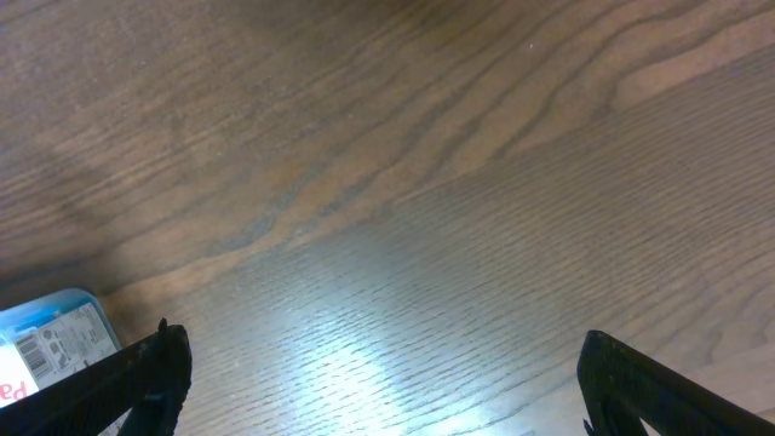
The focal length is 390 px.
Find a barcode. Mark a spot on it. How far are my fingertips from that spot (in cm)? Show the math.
Where the fingertips would meet: at (383, 360), depth ≈ 9.5 cm
Barcode: at (28, 346), depth ≈ 20.6 cm
Forward = object depth − fingertip depth = 20.6 − 9.5 = 11.1 cm
Right of the fingertips ≈ -18.8 cm
Down from the fingertips ≈ 3.4 cm
Distance = √(forward² + right² + down²) = √(11.1² + (-18.8)² + 3.4²) = 22.1 cm
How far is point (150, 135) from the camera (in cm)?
24.6
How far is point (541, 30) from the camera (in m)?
0.233
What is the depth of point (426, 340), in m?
0.260
